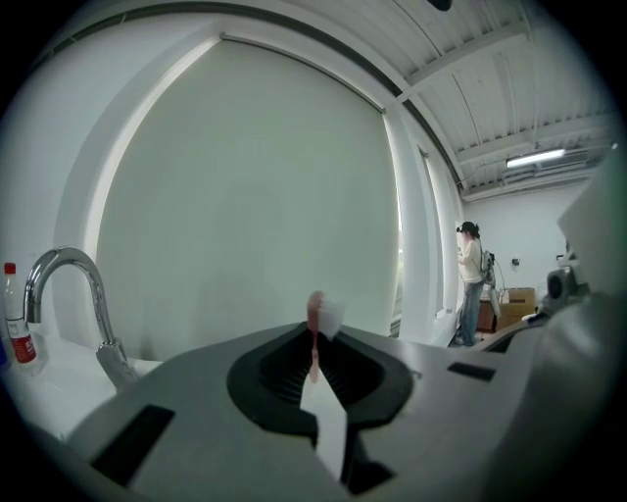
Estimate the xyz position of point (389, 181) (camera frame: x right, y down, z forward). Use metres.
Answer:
(0.584, -0.532, 1.008)

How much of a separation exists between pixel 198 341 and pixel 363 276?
2.508 feet

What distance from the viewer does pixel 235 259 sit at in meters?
0.434

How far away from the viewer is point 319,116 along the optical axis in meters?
0.667

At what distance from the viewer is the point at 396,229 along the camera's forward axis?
39.23 inches

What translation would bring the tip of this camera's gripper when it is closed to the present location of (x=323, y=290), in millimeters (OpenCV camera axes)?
(35, 117, 505)

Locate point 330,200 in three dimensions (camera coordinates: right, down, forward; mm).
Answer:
(79, -233, 662)

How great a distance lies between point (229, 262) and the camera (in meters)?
0.423

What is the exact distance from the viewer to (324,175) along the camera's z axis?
651mm

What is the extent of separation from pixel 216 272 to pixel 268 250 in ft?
0.603

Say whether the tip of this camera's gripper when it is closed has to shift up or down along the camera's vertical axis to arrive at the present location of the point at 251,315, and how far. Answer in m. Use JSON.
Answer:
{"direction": "down", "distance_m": 0.161}

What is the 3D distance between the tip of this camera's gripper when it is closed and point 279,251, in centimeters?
43.0

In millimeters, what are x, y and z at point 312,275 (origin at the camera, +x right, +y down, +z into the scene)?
(-6, 98, 586)

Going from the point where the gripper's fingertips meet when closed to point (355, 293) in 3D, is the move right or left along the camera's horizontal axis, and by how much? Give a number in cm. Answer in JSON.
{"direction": "right", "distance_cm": 20.3}

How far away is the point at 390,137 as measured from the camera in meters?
1.113

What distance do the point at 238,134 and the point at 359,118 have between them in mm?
978

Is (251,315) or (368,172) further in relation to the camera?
(368,172)

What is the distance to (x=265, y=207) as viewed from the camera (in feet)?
1.627

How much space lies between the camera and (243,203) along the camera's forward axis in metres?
0.454

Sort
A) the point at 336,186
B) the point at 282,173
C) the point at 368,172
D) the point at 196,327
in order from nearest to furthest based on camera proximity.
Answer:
the point at 196,327 < the point at 282,173 < the point at 336,186 < the point at 368,172

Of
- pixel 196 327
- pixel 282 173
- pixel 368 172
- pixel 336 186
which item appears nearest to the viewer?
pixel 196 327

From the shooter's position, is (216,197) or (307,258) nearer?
(216,197)

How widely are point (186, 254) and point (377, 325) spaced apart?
101.4 cm

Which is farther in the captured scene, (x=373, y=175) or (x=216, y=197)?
(x=373, y=175)

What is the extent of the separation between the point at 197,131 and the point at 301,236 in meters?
0.561

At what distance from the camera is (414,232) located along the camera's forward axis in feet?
3.102

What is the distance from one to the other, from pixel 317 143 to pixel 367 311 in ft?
3.060
